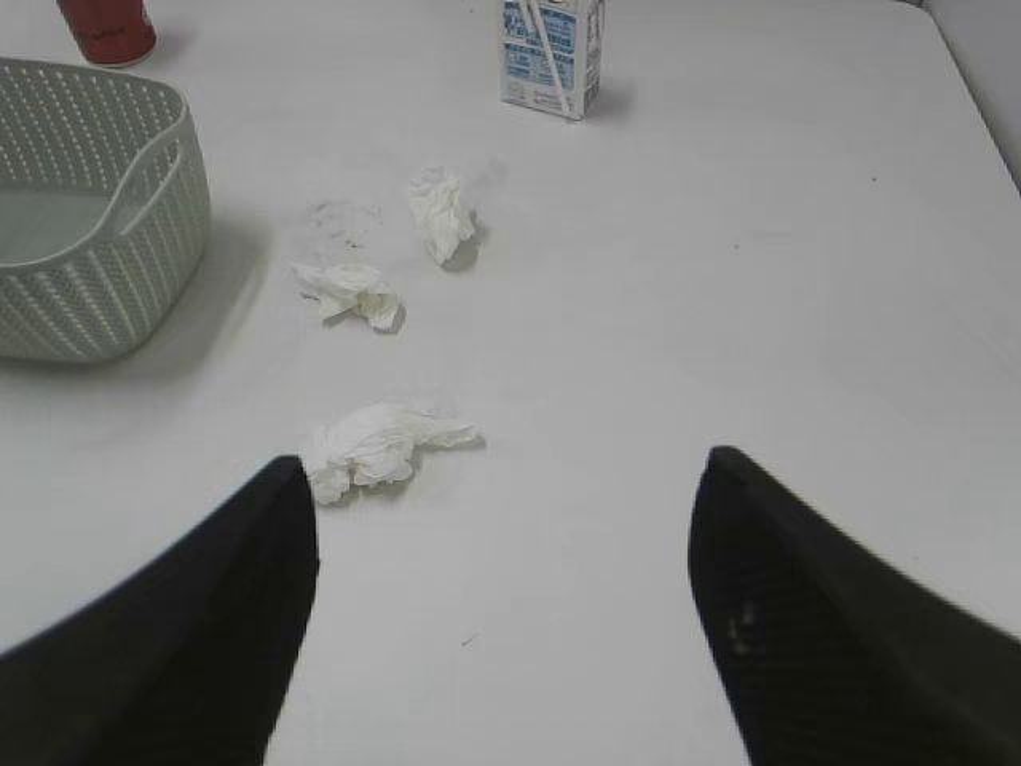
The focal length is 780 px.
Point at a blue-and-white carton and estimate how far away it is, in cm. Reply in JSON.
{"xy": [560, 55], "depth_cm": 50.3}
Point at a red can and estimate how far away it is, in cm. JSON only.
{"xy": [106, 26], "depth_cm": 57.4}
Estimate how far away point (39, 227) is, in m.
0.461
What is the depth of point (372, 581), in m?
0.337
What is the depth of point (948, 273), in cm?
43.3
